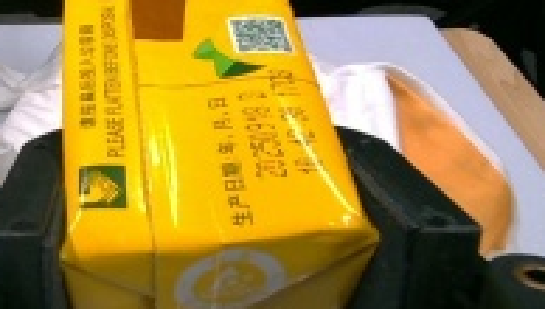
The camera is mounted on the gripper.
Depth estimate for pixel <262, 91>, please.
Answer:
about 0.080 meters
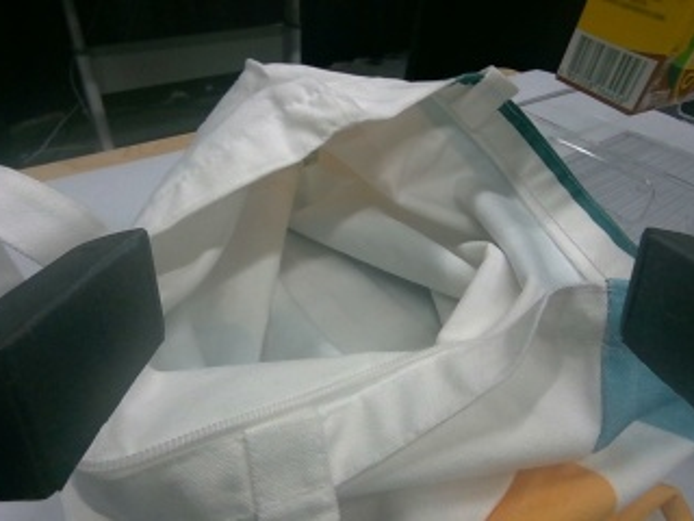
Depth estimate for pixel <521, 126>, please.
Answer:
about 0.287 meters
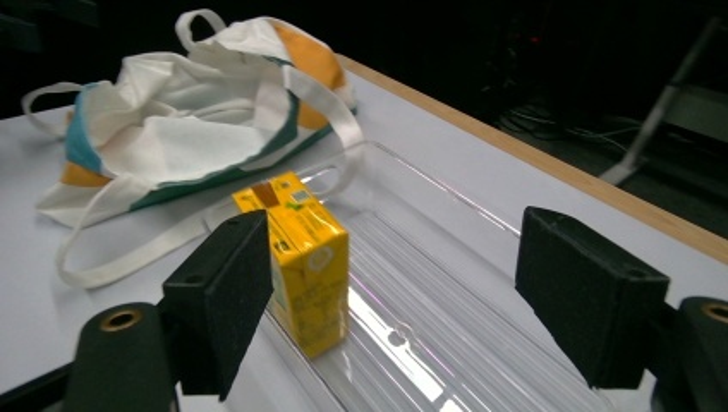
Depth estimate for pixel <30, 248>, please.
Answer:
about 0.332 meters
